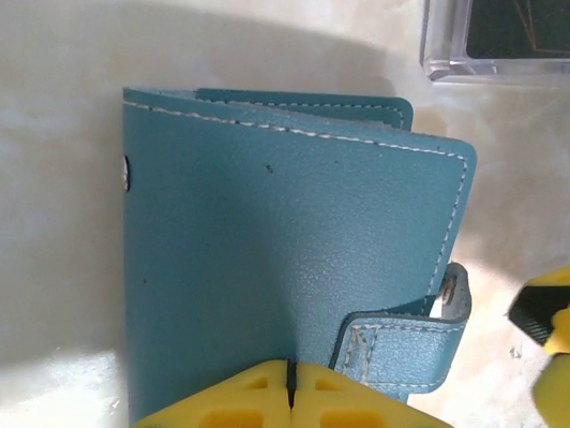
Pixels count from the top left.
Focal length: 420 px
**Question:** Which is at a greater distance from the camera, the spot at (91, 73) or the spot at (560, 94)?
**Answer:** spot at (560, 94)

**Question:** How far is the spot at (467, 226) from me, looking through this camera in cm? Leave out the unit.
**Answer:** 15.1

**Question:** Could you check which is nearer to the camera, the spot at (523, 371) or the spot at (186, 57)?
**Answer:** spot at (186, 57)

**Question:** Tell me the distance from the viewpoint to the spot at (204, 406). Measure in cm. Leave out the unit.
**Answer:** 7.0

**Question:** What's the depth of the spot at (279, 210) in this frame in cm? Leave out the unit.
**Answer:** 8.0

